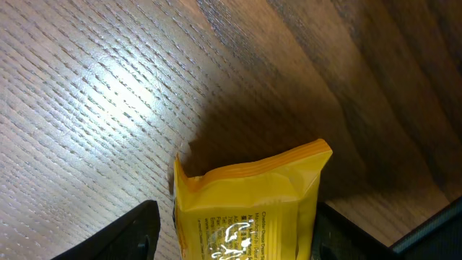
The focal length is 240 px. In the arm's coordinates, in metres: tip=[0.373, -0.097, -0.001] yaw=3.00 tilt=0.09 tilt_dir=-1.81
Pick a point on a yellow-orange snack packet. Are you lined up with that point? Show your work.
Yellow-orange snack packet: pixel (246, 205)
Where the gripper would land: (230, 213)
Error right in the picture ≈ 0.006 m
Error up in the picture ≈ 0.013 m
Picture right, in the arm's axes = (cos(yaw), sin(yaw)) = (cos(3.00), sin(3.00)) = (-0.990, 0.141)
Picture up, in the arm's axes = (-sin(yaw), cos(yaw)) = (-0.141, -0.990)
Move = error right * picture right + error up * picture up = 0.006 * (-0.990, 0.141) + 0.013 * (-0.141, -0.990) = (-0.008, -0.012) m
New position = tip + move = (0.373, -0.097) + (-0.008, -0.012) = (0.365, -0.109) m
Distance to move = sqrt((-0.008)^2 + (-0.012)^2) = 0.014 m
Lined up (within 0.02 m)? 0.014 < 0.02, so yes
